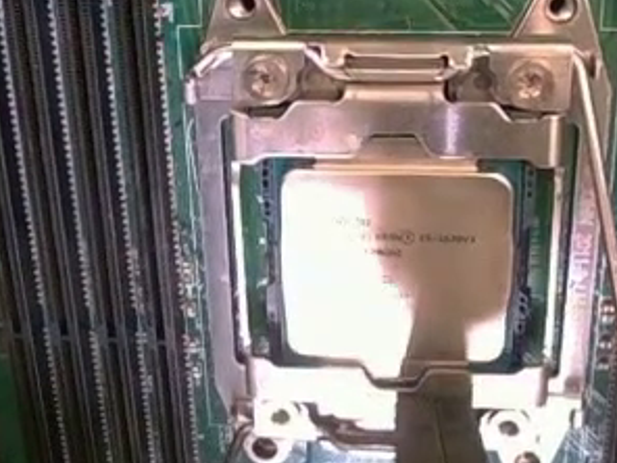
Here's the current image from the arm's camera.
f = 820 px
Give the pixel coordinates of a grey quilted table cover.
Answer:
no grey quilted table cover in view
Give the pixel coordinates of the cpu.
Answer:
(390, 270)
